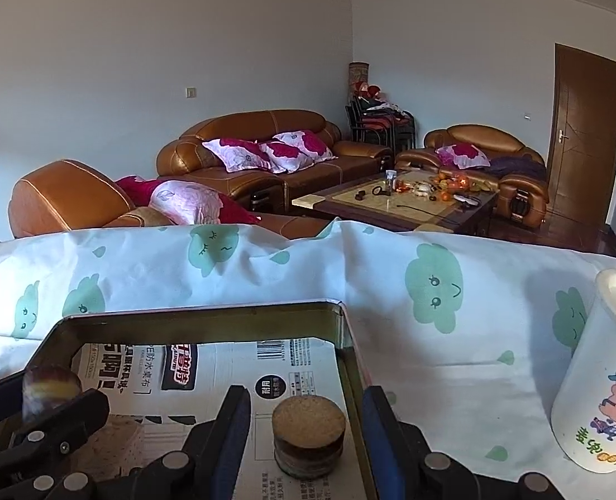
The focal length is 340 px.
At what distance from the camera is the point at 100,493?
0.06 metres

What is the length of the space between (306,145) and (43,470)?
119.28 inches

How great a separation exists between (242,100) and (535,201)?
282.9 cm

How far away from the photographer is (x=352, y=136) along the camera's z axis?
421.4 cm

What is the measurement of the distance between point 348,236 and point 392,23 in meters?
4.68

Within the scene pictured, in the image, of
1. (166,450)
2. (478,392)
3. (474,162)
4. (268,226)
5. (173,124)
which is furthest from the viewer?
(474,162)

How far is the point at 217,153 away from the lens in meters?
2.35

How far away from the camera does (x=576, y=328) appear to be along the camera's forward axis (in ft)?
0.66

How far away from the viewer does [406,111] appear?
402.5 centimetres

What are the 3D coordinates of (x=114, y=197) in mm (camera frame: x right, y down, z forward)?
(-688, -215, 1089)

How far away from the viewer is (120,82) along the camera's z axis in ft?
6.74

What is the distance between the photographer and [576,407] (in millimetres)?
135

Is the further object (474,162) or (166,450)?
(474,162)

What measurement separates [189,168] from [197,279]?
7.496 ft

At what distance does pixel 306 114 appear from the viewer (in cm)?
343.6

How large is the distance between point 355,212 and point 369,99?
9.587 ft

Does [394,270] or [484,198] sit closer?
[394,270]

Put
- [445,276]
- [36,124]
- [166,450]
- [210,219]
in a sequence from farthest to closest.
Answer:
[36,124], [210,219], [445,276], [166,450]

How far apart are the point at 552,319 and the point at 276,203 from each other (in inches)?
84.25

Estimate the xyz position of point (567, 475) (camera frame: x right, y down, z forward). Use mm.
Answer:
(153, 120, 122)

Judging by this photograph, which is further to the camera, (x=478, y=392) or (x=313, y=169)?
(x=313, y=169)

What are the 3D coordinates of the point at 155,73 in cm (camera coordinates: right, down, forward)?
(-116.4, -143.8, 225.9)

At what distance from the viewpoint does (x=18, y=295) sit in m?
0.26
